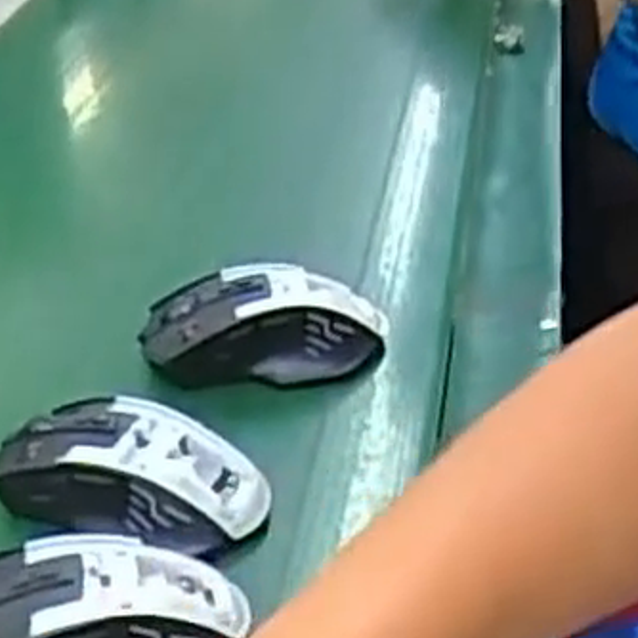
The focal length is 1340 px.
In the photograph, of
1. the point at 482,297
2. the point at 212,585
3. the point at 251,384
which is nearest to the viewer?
the point at 212,585

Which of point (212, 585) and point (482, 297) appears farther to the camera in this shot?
point (482, 297)

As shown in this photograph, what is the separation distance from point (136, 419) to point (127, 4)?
79.4 cm

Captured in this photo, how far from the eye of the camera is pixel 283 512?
542 mm

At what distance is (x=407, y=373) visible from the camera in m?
0.627

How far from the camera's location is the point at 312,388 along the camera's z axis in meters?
0.625

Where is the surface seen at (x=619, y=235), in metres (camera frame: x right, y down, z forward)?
(0.265, -0.073, 1.196)

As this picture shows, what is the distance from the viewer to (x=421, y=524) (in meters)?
0.398

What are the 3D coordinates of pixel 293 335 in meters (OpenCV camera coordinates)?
(-0.012, 0.008, 0.620)

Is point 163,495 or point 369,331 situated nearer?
point 163,495

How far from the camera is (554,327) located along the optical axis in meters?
0.650

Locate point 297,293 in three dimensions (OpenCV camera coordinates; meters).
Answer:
(-0.011, -0.012, 0.635)

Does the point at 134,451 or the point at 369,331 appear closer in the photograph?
the point at 134,451

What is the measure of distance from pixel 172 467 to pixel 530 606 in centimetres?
17.6

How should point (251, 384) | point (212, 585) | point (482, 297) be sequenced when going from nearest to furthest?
point (212, 585) < point (251, 384) < point (482, 297)

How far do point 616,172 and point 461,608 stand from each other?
865 millimetres

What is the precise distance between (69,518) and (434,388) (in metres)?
0.181

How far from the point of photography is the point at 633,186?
3.914 ft

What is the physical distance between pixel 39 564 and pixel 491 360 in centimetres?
25.5

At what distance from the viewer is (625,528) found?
0.404 m

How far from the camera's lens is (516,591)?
396 mm

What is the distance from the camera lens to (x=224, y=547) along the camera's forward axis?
525 millimetres
